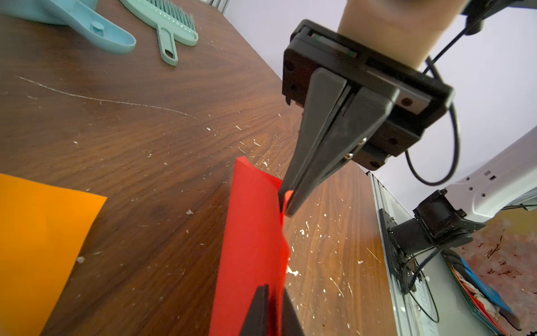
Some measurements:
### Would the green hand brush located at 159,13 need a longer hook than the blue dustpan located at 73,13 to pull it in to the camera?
Yes.

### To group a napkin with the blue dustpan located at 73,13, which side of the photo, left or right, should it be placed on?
Left.

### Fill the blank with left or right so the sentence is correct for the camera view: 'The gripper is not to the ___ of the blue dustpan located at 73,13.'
Left.

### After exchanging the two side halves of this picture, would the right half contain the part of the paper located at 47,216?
Yes.

